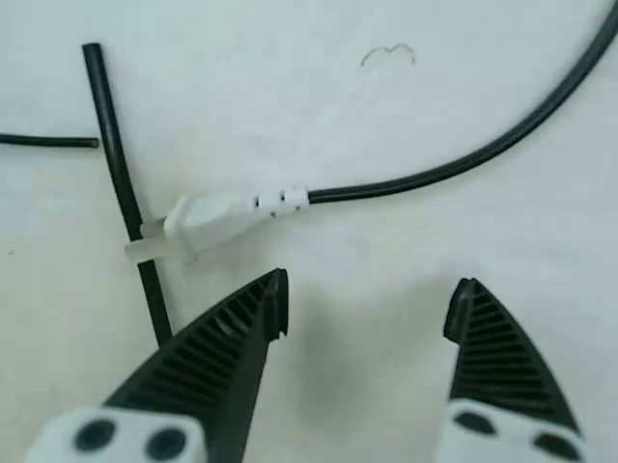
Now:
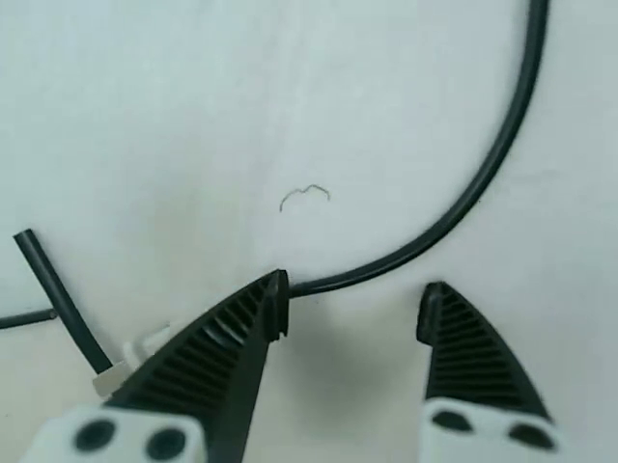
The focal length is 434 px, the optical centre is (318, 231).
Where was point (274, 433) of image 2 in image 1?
hidden
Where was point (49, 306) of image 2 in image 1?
[96, 133]
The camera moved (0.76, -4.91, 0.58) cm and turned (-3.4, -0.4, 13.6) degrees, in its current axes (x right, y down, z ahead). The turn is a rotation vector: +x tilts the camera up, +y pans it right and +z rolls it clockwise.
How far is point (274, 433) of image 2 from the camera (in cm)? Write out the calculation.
In image 1: hidden, so can't triangulate
Estimated depth: about 15.5 cm
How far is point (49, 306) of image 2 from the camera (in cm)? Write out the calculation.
In image 1: (96, 133)
Lens distortion: small
Corrected for the turn = (96, 133) rotated by (3.4, 0.4, -13.6) degrees = (77, 162)
Disparity in y = 162 - 306 = -144 px
Pixels from centre = 162 - 231 = -69 px
Depth = (focal length * move down - pixels from centre * move ahead) / disparity = (434 * (-4.91) - (-69) * 0.58) / (-144) = (-2130.94 - (-40.02)) / (-144) = -2090.92 / (-144) = 14.5 cm
